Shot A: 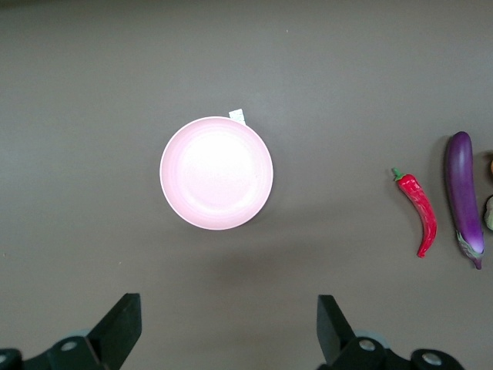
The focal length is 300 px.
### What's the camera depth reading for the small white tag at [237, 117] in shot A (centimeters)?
About 53 cm.

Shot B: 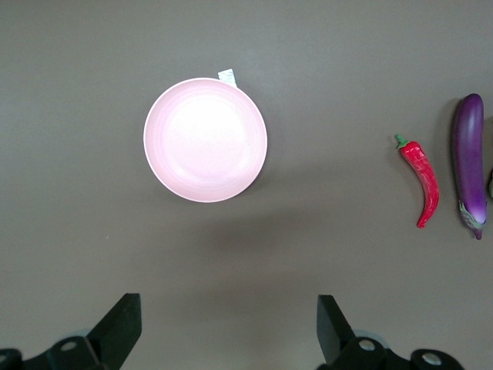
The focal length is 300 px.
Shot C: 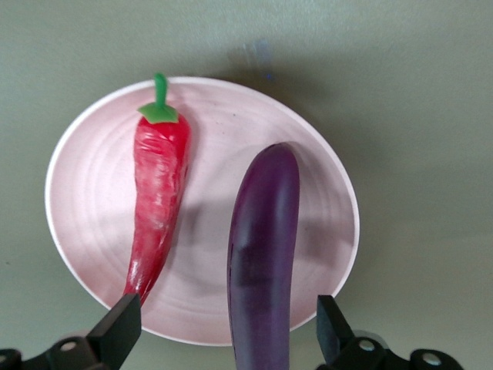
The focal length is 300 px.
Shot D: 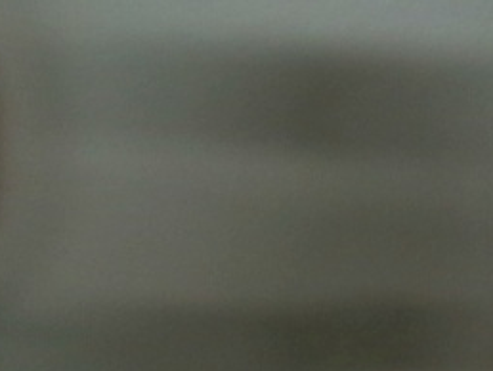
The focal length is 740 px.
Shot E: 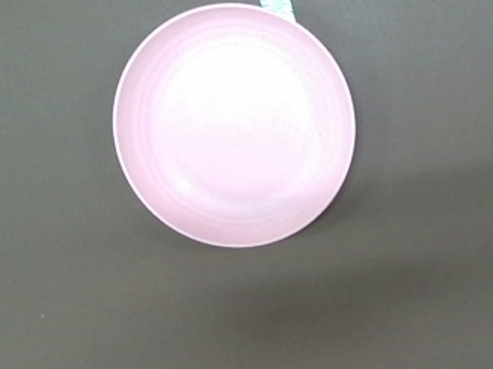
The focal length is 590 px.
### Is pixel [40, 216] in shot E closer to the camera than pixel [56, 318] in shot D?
No.

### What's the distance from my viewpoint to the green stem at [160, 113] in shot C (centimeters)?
About 17 cm.

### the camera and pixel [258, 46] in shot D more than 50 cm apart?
No.

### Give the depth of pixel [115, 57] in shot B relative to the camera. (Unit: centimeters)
About 47 cm.

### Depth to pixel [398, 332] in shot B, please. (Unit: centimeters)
About 59 cm.

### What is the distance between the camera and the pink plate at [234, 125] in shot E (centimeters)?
About 50 cm.

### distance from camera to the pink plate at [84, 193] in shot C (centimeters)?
About 19 cm.

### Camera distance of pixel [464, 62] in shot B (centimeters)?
About 47 cm.

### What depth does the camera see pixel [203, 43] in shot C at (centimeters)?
About 17 cm.

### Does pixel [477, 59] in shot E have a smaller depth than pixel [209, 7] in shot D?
No.

